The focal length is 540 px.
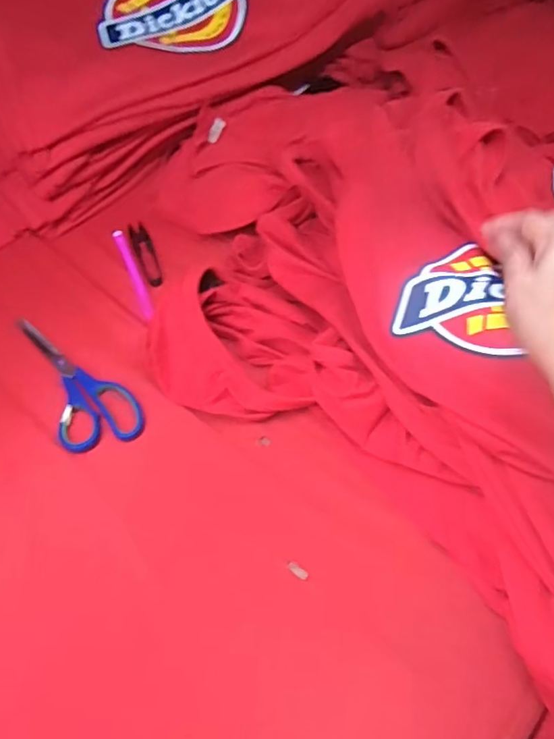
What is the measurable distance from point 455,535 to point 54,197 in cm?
53.0

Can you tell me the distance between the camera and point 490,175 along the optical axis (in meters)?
0.538

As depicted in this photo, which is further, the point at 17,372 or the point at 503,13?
the point at 503,13

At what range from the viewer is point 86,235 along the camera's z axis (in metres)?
0.637

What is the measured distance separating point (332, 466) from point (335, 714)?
0.204 metres

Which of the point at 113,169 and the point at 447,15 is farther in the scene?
the point at 447,15

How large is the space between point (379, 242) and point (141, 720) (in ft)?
1.485

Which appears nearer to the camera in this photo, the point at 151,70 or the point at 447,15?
the point at 151,70

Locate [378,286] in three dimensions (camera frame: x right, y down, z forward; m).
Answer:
(0.094, -0.075, 0.500)

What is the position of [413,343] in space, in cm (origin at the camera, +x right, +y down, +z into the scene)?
(12.0, -2.2, 47.2)

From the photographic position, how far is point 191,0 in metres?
0.714

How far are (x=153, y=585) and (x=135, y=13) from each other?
0.651 meters

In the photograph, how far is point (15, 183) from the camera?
0.595 meters

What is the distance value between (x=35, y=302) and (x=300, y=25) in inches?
19.08

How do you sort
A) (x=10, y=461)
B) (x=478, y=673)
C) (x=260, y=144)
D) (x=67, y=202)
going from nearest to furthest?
1. (x=478, y=673)
2. (x=10, y=461)
3. (x=67, y=202)
4. (x=260, y=144)

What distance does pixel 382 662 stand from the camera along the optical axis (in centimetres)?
41.8

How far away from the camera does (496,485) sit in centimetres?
42.2

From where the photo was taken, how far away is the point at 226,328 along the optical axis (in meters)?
0.549

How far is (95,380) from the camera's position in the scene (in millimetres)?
533

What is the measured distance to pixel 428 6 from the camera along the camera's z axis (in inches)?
36.24

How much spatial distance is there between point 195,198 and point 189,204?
12mm

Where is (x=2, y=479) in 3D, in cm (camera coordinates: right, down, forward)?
(-25.1, 10.2, 49.2)

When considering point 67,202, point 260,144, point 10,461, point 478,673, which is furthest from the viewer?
point 260,144
